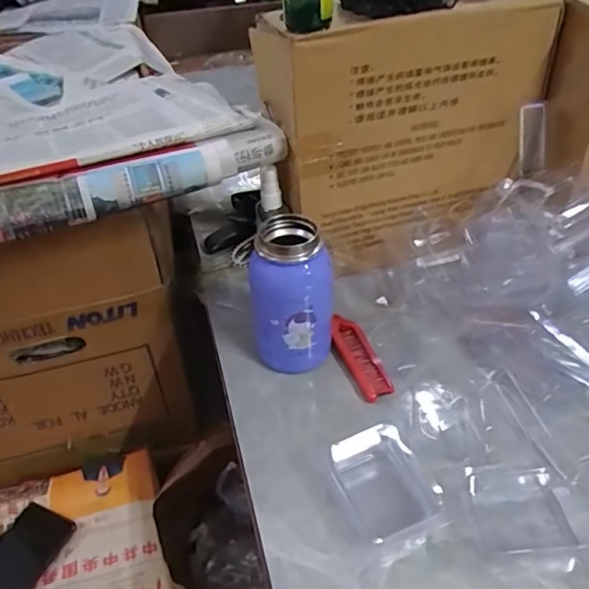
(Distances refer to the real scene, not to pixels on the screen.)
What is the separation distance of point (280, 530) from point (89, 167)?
35.7 cm

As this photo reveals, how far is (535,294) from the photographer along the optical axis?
51.3cm

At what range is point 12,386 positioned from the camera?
2.228ft

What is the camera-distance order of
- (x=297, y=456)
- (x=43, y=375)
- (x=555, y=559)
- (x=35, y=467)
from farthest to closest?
(x=35, y=467), (x=43, y=375), (x=297, y=456), (x=555, y=559)

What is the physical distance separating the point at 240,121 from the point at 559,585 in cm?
47.7

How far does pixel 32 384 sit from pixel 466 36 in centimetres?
64.0

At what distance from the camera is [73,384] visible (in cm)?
70.4

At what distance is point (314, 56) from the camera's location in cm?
47.1

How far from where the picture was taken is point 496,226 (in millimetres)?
568

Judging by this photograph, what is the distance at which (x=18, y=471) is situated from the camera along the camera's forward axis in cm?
78.1

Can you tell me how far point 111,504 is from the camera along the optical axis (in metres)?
0.72

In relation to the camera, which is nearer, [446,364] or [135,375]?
[446,364]

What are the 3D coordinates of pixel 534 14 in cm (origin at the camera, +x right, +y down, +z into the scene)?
(23.2, -27.2, 51.9)

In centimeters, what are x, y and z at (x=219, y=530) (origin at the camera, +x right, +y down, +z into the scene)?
(-11.1, 34.7, 79.0)

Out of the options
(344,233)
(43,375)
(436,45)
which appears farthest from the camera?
(43,375)

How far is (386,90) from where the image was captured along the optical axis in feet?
1.70

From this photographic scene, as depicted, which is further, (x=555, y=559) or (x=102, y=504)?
(x=102, y=504)

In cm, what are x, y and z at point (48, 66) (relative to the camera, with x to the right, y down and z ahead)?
(-41.0, -38.0, 89.4)

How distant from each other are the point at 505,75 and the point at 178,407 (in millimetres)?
605

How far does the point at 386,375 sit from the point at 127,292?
325 mm

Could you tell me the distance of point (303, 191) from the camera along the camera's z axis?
21.89 inches

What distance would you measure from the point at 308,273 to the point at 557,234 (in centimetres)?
26.5

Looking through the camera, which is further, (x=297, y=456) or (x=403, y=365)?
(x=403, y=365)
